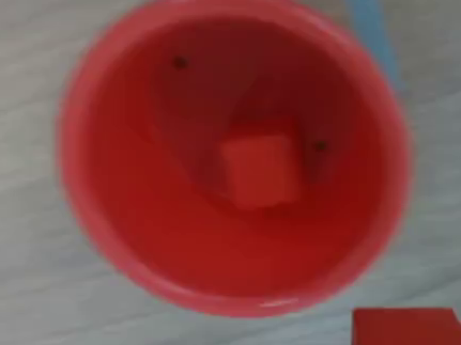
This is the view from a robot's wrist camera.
1. I'm curious how wide the red cup is. Measure in centimeters. Round it. Tell me briefly.
About 9 centimetres across.
2. How far from the camera would you say the red cup is (centimeters)? Round it. Tell me briefly.
Around 19 centimetres.
